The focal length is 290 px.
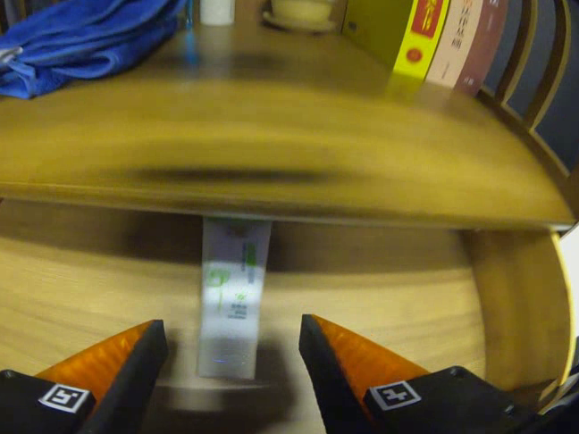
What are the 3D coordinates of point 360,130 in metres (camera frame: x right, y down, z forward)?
(0.040, -0.053, 0.151)

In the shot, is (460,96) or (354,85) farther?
(460,96)

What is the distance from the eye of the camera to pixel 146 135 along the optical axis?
0.122m

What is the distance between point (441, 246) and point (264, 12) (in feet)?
1.309

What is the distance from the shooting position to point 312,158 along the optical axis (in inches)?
5.05

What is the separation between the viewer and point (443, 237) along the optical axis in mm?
283

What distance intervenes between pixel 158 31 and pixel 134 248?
0.708 feet

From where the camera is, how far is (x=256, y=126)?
0.138 m

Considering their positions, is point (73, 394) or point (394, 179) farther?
point (394, 179)

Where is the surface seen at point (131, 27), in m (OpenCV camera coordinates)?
(-0.101, -0.154, 0.139)

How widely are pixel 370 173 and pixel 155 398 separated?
207 mm

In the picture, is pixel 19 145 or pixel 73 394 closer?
pixel 73 394

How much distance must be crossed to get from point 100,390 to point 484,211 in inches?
7.53

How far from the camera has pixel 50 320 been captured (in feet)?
0.519

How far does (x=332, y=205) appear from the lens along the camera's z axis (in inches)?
4.57

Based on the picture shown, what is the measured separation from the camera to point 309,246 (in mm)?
246

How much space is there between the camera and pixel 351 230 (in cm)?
26.4

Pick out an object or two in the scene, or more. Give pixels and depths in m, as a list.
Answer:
- saucer (297, 27): 0.276 m
- folded blue towel (76, 35): 0.118 m
- wooden drawer (58, 298): 0.171 m
- countertop (228, 137): 0.129 m
